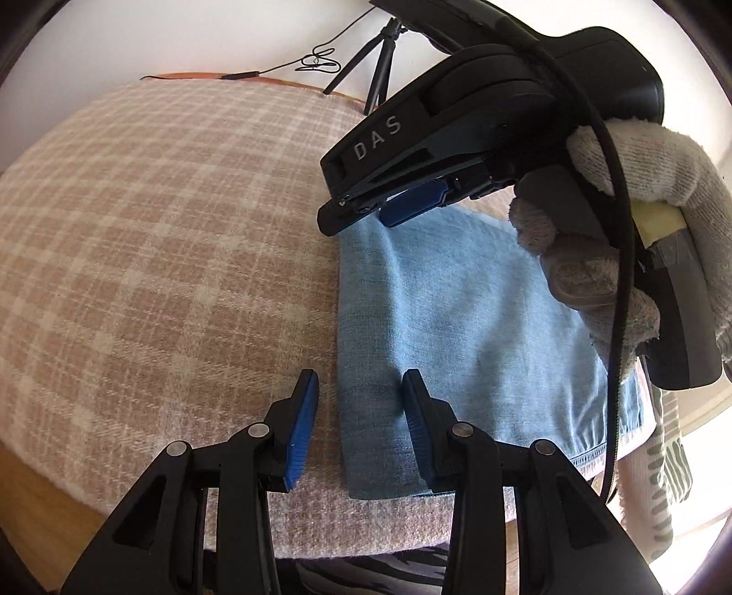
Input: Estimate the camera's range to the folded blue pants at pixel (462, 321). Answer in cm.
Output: The folded blue pants at pixel (462, 321) sits about 17.9 cm away.
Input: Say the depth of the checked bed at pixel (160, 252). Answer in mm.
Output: That's 128 mm.
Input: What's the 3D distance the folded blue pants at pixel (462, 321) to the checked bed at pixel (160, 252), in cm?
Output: Just about 19.2 cm.
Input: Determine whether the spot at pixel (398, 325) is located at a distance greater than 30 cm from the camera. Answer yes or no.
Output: No.
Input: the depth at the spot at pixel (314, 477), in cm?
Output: 10.2 cm.
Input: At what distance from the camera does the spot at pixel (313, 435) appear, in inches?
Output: Roughly 4.4 in.
